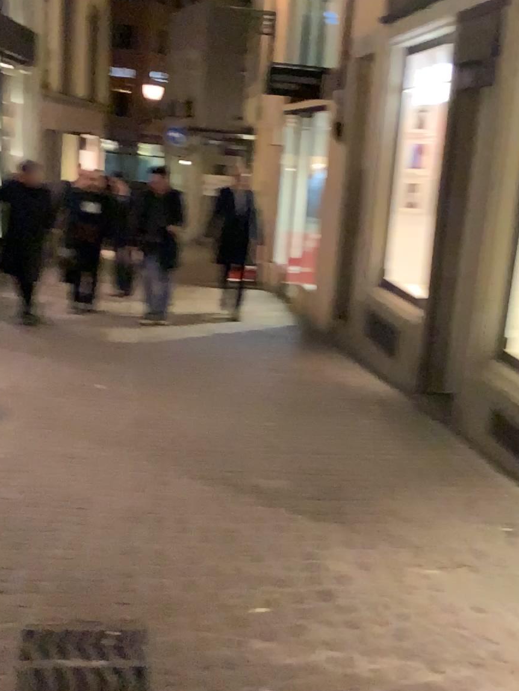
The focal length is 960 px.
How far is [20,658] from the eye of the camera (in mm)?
2725

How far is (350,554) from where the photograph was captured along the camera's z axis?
363 cm

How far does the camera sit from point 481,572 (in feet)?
11.3

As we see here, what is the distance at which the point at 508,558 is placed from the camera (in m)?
3.57

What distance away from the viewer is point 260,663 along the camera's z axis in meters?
2.76

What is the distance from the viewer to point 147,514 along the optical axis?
400cm

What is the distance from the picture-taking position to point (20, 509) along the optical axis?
3934 mm

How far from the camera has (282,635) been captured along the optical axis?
9.64 feet
